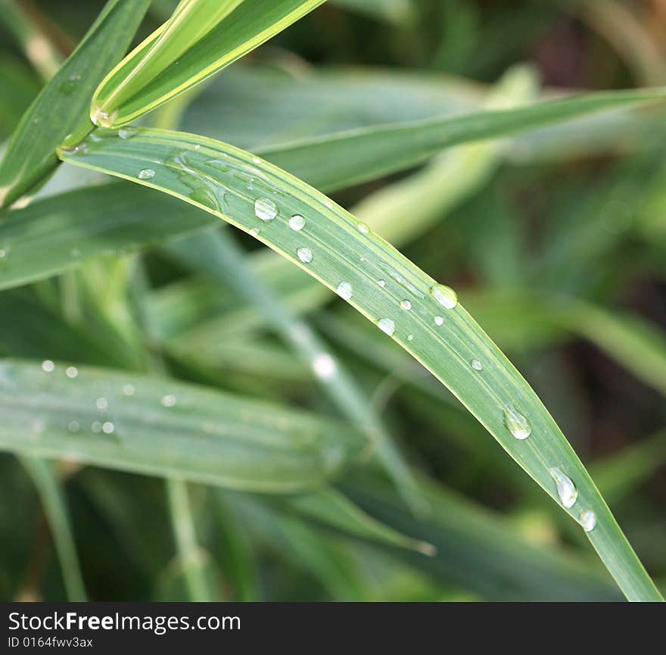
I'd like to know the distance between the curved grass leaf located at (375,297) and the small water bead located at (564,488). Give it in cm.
2.9 cm

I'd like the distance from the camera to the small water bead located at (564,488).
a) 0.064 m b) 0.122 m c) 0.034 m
b)

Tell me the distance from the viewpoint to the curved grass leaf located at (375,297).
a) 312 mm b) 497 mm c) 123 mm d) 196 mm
c)

